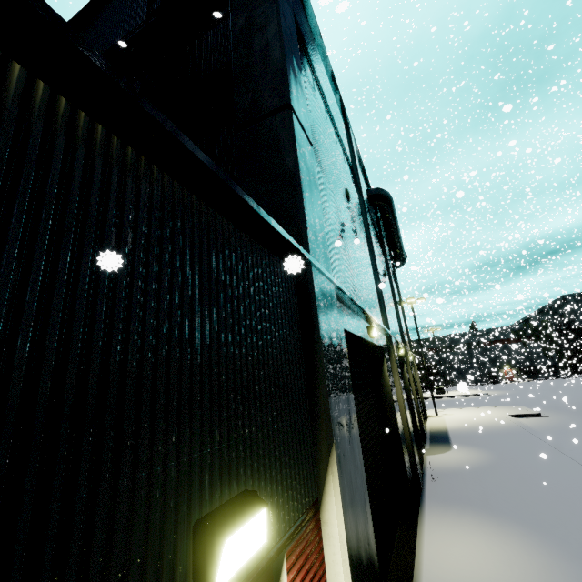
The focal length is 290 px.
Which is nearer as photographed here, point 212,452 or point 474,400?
point 212,452

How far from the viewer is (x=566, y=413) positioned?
2080cm

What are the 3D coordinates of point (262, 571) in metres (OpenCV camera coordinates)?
(-0.18, 1.80, 1.86)

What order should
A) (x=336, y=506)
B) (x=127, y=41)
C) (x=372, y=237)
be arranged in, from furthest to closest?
(x=372, y=237), (x=127, y=41), (x=336, y=506)

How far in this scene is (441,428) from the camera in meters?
18.3

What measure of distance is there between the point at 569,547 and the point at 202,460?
824cm

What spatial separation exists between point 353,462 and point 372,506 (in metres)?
3.28

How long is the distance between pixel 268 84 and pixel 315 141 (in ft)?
6.81

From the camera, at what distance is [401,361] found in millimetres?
16484

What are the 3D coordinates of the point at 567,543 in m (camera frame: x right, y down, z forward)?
(5.52, 5.03, 5.80)

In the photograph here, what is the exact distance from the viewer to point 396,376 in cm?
1007

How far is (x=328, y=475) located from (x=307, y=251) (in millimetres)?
2394

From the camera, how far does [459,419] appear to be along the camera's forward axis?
68.7 feet

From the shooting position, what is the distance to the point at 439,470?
10.7 meters

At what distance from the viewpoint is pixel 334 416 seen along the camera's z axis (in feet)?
10.2

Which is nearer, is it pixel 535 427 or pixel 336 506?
pixel 336 506

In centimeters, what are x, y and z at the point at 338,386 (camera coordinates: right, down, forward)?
(57, 113, 347)

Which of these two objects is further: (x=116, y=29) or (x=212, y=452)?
(x=116, y=29)

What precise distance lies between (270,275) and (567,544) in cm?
822

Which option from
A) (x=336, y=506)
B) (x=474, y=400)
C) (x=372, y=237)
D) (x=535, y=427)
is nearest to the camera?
(x=336, y=506)

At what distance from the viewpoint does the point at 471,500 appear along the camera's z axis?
806cm

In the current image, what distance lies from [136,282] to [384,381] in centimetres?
911

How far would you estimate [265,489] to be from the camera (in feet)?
6.80
